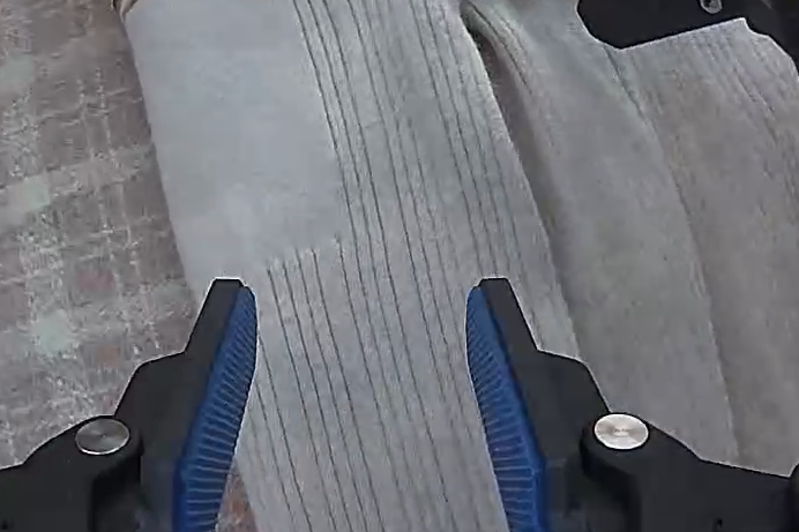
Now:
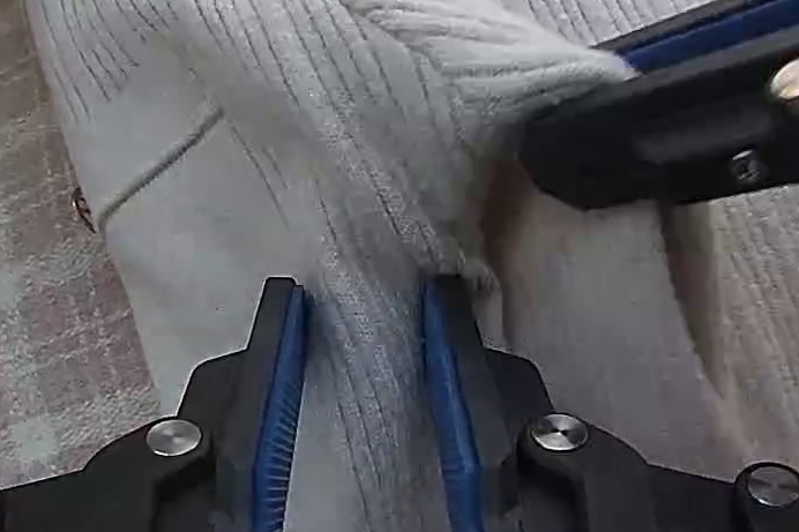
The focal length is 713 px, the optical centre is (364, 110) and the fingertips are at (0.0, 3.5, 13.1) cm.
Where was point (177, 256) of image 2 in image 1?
[199, 29]
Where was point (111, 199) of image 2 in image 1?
out of view
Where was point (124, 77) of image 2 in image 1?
out of view
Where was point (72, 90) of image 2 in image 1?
out of view
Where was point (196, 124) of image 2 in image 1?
out of view
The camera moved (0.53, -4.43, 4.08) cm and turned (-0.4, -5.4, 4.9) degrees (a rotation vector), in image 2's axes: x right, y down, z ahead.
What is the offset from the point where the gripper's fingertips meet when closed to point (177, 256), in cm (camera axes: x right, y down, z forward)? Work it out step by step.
In image 1: (199, 29)
Lens distortion: small
Corrected for the turn = (199, 29) rotated by (0.4, 5.4, -4.9) degrees = (262, 37)
Parallax in y = 37 - 256 = -219 px
Pixels from centre = 37 - 110 = -73 px
Depth = (focal length · move down - pixels from centre · move ahead) / parallax = (713 · (-4.43) - (-73) · 4.08) / (-219) = (-3158.59 - (-297.84)) / (-219) = -2860.75 / (-219) = 13.1 cm
Right of the camera ≈ -3.6 cm
Down from the camera ≈ 2.8 cm
Offset = (right, down, depth) - fingertips = (-3.6, 2.8, 13.1) - (0.0, 3.5, 13.1) = (-3.6, -0.7, 0.0) cm
Between the fingers? maybe
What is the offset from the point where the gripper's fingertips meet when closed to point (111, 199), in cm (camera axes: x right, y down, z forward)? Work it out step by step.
In image 1: out of view, so can't triangulate
Estimated depth ≈ 13.4 cm
Right of the camera ≈ -5.0 cm
Down from the camera ≈ 1.8 cm
Offset = (right, down, depth) - fingertips = (-5.0, 1.8, 13.4) - (0.0, 3.5, 13.1) = (-5.0, -1.7, 0.3) cm
Between the fingers? maybe
